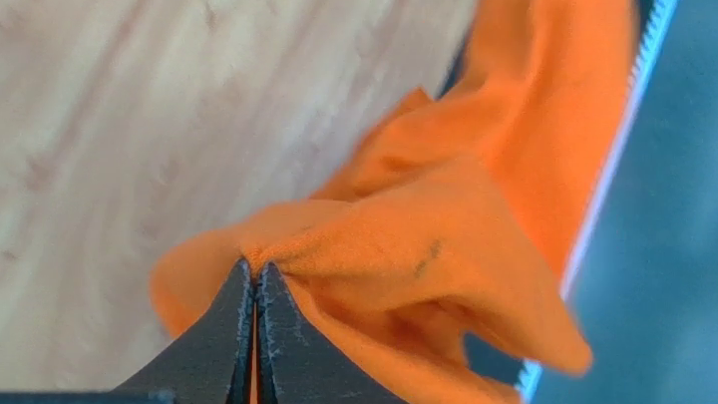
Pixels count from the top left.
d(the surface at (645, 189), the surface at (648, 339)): 12.0 centimetres
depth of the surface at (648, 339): 53.9 centimetres
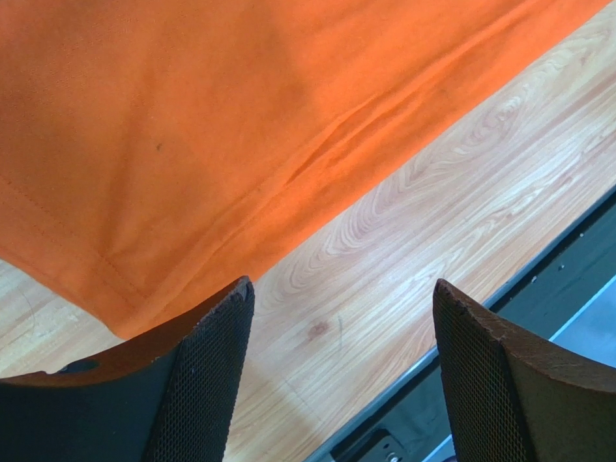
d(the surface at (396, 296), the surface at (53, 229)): 22.7 centimetres
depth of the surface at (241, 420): 30.0 centimetres
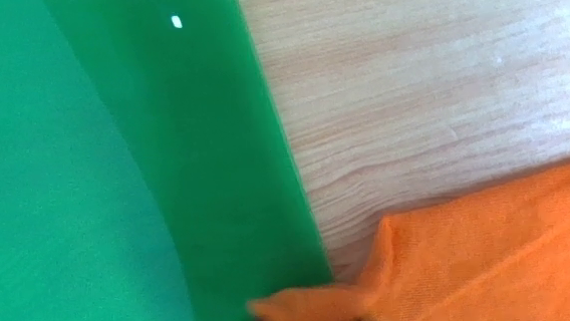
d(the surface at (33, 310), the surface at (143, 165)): 4.5 centimetres
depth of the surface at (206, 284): 14.6 centimetres
